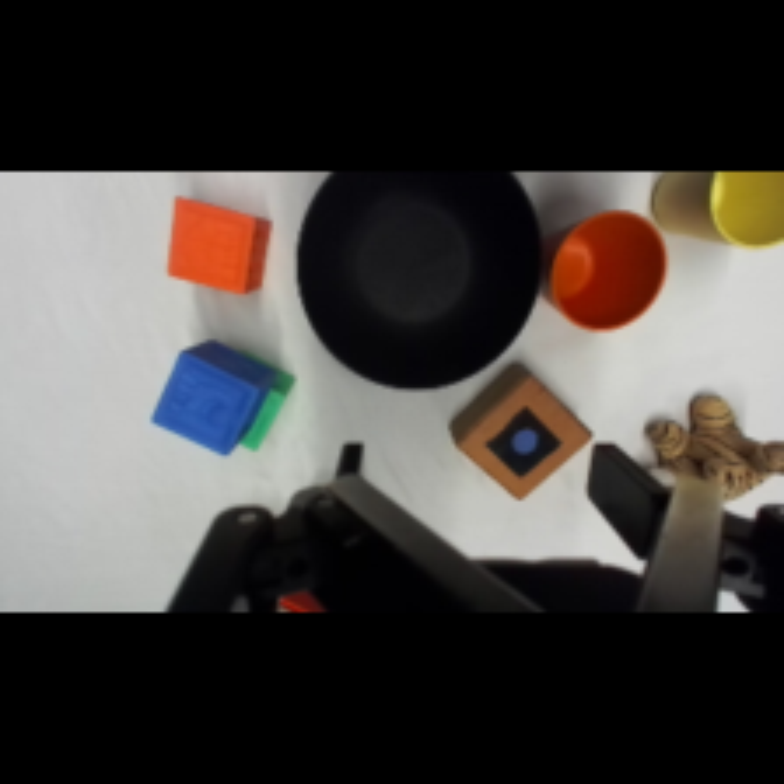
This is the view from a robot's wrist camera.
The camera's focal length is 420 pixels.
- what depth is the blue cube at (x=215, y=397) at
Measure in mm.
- About 283 millimetres from the camera.
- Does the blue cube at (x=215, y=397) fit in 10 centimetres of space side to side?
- yes
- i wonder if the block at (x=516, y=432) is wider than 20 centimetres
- no
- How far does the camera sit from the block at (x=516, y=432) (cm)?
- I'd estimate 36.9 centimetres.
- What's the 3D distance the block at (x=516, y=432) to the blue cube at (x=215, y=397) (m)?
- Straight line: 0.244 metres.
